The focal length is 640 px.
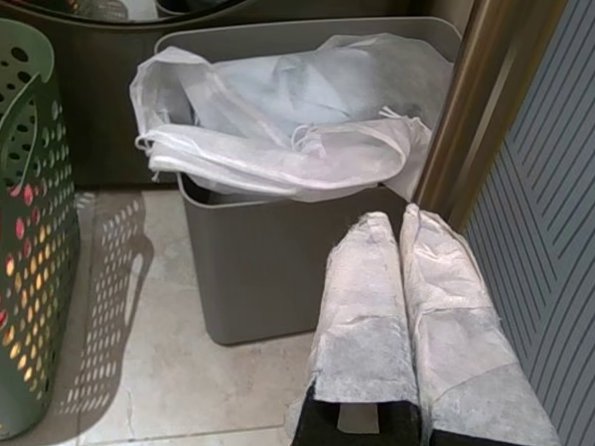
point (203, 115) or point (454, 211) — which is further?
point (203, 115)

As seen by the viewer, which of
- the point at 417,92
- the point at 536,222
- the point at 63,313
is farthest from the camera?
the point at 63,313

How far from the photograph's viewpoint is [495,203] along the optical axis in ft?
1.54

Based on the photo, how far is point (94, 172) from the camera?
931 mm

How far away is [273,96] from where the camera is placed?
25.26 inches

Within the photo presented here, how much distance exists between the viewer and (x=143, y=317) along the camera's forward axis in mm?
839

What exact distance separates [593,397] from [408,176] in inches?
9.72

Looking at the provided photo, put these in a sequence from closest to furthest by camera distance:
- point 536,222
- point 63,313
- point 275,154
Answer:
point 536,222 < point 275,154 < point 63,313

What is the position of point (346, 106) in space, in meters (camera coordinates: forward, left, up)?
(0.639, -0.048, 0.115)

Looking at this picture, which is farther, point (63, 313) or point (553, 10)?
point (63, 313)

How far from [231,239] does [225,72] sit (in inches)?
6.59

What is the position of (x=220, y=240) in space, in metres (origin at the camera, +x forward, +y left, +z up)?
(0.632, 0.075, -0.018)

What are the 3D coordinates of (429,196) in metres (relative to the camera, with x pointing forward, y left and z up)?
(0.410, -0.085, 0.017)

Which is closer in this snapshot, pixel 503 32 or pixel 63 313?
pixel 503 32

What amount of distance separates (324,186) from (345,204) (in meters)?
0.07

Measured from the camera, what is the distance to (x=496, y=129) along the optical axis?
1.216 ft

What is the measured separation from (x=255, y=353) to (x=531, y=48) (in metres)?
0.58

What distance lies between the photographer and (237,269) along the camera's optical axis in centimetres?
67.7

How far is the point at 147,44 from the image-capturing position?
30.01 inches

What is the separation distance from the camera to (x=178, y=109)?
648 millimetres

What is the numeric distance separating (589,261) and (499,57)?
5.01 inches

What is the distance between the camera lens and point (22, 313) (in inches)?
24.59

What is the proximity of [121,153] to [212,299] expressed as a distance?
288 millimetres
